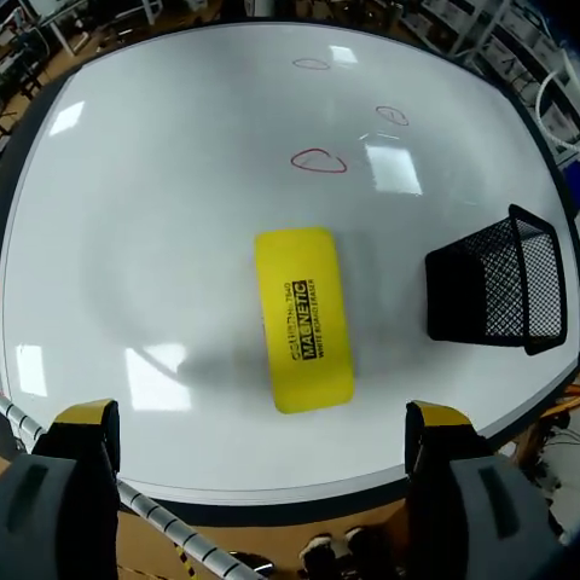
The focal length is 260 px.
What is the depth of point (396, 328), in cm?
16.9
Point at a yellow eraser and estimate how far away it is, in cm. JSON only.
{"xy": [297, 268], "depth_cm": 14.9}
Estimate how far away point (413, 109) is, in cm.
19.4
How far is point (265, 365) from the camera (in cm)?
16.7
